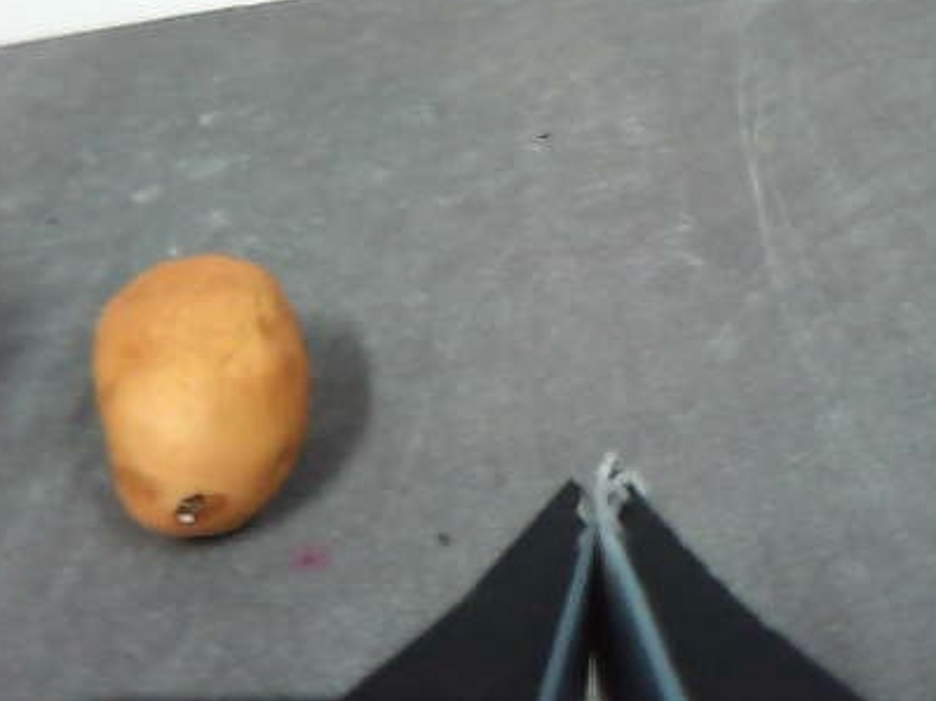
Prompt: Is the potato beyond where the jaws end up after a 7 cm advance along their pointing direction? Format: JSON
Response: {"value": true}

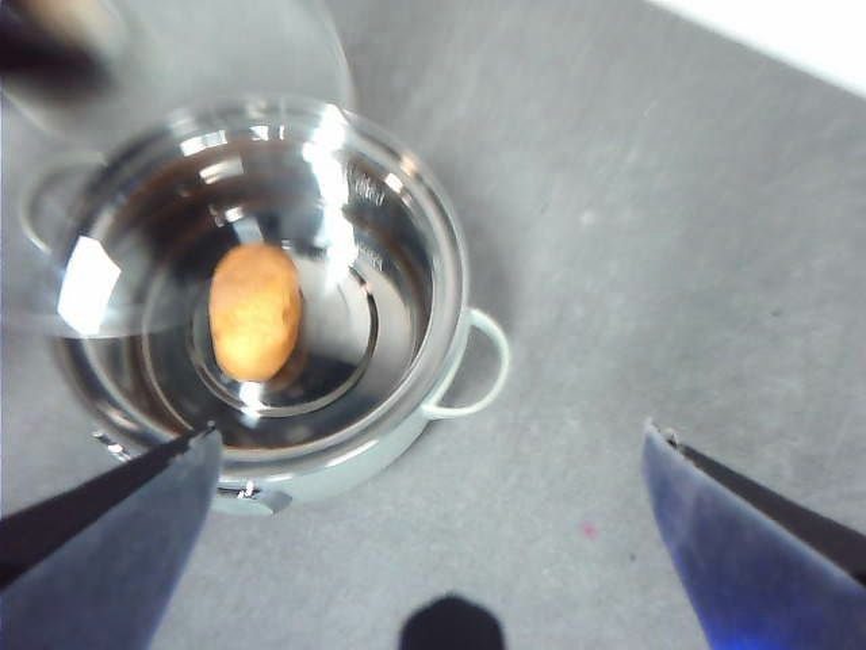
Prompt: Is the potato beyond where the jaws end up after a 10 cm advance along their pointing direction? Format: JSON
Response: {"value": true}

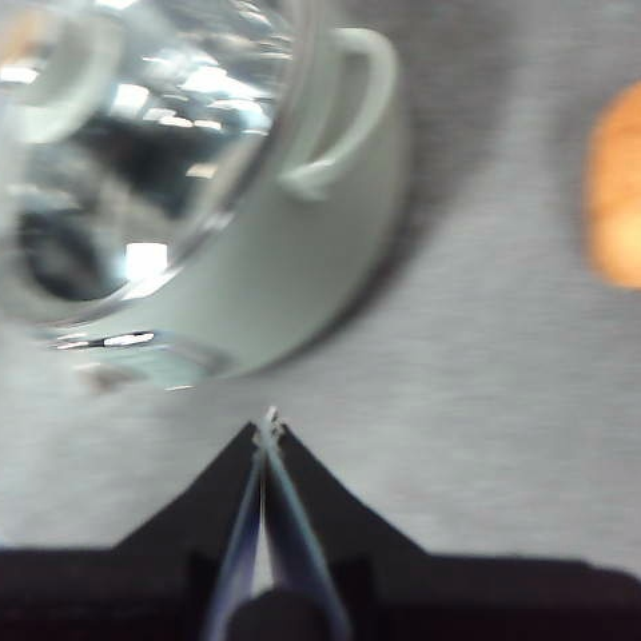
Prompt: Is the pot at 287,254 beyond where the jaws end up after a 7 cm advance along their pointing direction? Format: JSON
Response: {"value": true}

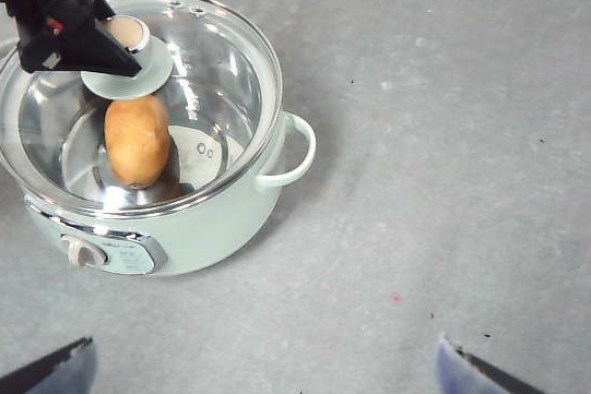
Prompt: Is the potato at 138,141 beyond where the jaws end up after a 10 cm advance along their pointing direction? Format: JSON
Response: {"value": true}

